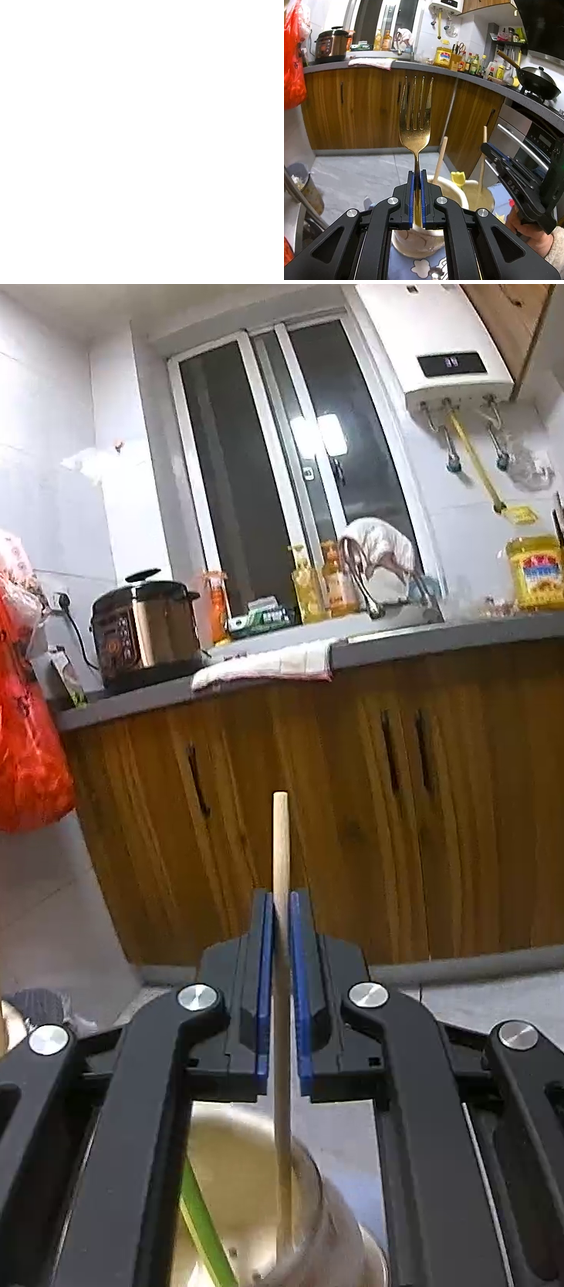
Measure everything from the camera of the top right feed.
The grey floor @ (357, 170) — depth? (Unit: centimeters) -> 94.4 centimeters.
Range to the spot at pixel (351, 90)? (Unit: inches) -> 29.5 inches.
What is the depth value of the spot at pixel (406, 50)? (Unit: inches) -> 41.6 inches.
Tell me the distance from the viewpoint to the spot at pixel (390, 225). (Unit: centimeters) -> 6.4 centimeters.
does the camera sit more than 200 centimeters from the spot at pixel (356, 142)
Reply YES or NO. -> NO.
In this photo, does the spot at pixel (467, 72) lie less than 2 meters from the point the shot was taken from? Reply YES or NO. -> YES.
